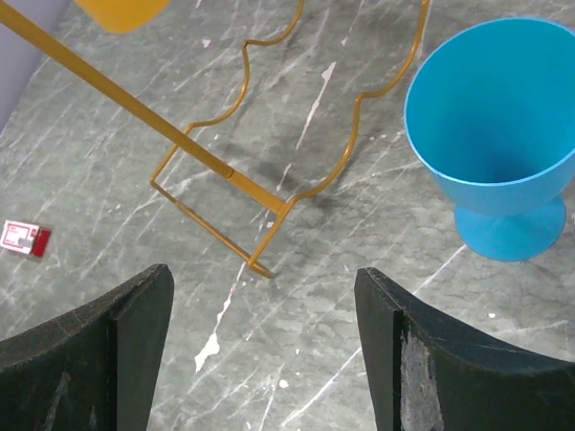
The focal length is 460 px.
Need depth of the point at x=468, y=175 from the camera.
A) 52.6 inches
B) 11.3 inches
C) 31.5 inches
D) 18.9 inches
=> B
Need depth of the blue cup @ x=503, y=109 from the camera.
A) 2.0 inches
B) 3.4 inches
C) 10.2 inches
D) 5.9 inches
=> C
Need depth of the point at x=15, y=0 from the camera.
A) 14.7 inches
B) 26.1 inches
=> B
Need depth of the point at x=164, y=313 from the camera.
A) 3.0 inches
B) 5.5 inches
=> B
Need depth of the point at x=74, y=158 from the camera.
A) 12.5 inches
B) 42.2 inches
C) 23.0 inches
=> C
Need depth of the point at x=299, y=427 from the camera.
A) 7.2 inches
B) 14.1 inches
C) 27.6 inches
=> B
